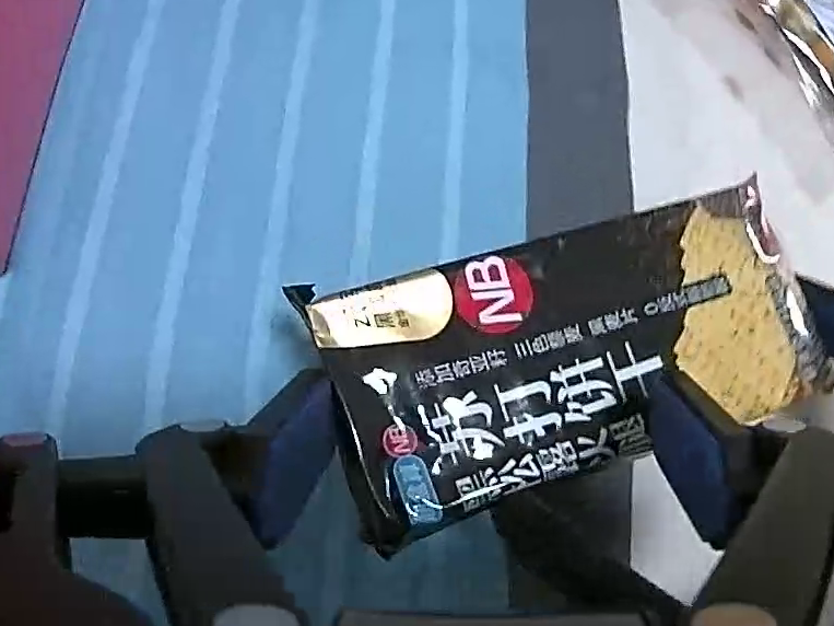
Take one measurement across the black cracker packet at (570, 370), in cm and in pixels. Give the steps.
Physical size ≈ 5.0 cm
Edge pixels: (528, 241), (601, 466)
Size in pixels = √((601 - 528)² + (466 - 241)²) = 237 px
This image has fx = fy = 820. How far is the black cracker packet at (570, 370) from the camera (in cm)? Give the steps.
Depth = focal length · physical size / size in pixels = 820 · 5.0 / 237 = 17.3 cm
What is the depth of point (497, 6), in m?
0.27
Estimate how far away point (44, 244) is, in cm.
19.3
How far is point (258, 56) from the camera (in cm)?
23.4
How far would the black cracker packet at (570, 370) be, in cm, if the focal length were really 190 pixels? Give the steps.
Depth = focal length · physical size / size in pixels = 190 · 5.0 / 237 = 4.0 cm
